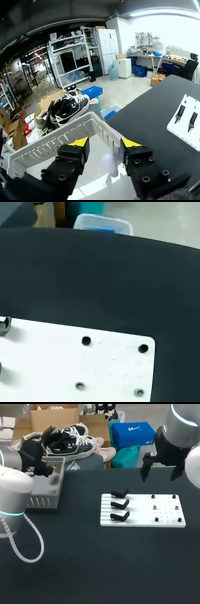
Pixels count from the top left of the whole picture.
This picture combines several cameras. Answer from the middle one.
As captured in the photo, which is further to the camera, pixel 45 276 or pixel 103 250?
pixel 103 250

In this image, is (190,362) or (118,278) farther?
(118,278)

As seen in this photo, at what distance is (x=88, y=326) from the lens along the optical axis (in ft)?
0.987

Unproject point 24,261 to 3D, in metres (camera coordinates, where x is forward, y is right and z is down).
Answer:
(0.337, -0.125, -0.071)

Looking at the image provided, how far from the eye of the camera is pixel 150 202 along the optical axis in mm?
1635

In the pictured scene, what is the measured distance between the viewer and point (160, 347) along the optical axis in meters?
0.302

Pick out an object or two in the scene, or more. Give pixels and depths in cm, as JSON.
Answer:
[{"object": "board", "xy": [59, 378], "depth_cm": 25.8}]

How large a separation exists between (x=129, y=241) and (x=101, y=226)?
0.844 meters

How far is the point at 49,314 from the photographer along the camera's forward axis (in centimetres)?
30.1

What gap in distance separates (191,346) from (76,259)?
0.234m

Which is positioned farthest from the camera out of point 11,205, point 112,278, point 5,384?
point 11,205

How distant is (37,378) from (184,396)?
0.710 feet

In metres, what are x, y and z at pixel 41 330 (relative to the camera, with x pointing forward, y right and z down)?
(0.282, -0.081, 0.039)

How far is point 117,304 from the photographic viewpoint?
0.322 meters

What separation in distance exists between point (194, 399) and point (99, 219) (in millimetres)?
1063

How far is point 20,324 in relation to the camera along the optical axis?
28.2 cm

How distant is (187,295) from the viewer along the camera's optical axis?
34.8 cm

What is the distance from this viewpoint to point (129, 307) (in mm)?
322
